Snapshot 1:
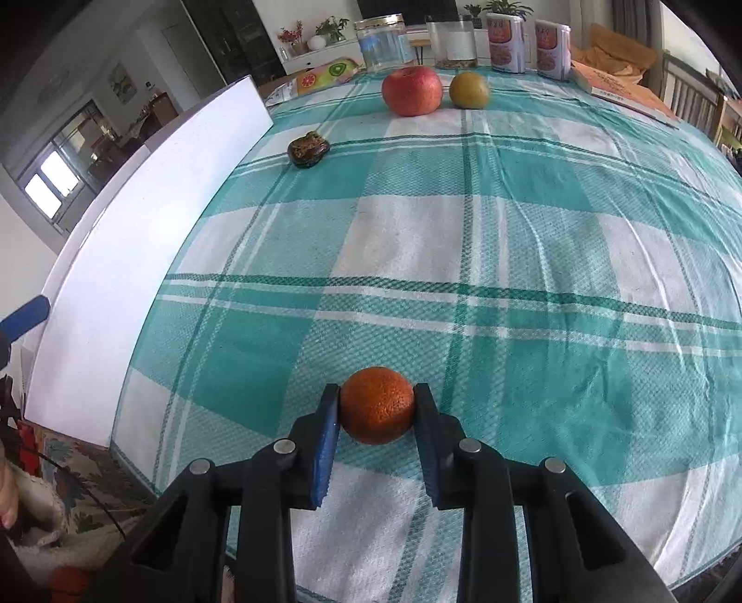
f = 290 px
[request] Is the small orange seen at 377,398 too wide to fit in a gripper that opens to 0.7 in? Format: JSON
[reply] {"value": true}
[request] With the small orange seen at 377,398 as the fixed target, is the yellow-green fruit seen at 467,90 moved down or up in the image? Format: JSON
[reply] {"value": "down"}
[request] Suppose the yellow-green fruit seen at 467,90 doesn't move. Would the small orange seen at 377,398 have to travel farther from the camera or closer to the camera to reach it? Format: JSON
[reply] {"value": "farther"}
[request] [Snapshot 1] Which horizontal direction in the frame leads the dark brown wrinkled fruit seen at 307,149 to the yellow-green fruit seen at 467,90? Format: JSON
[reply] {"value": "right"}
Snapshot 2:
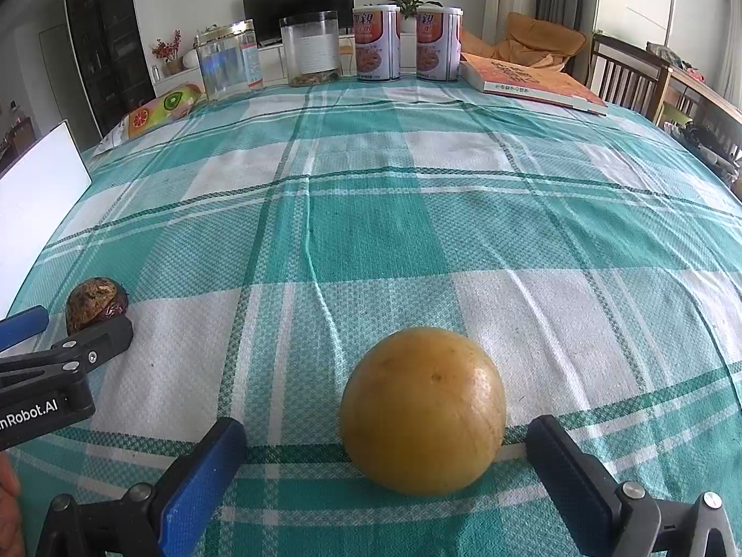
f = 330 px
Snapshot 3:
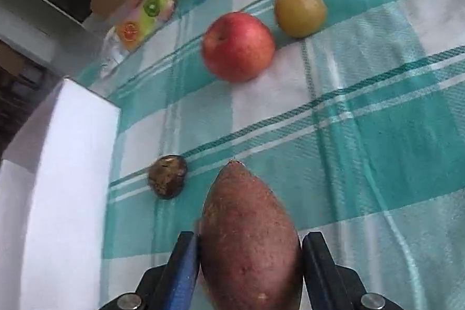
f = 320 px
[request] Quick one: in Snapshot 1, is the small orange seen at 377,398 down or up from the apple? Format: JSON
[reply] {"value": "down"}
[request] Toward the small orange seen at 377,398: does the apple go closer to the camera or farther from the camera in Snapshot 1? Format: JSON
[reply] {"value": "closer"}
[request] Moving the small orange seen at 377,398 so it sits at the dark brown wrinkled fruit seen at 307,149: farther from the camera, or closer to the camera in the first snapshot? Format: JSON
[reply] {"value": "farther"}
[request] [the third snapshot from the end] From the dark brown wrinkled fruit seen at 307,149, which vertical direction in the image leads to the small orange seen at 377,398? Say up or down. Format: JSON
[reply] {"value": "down"}
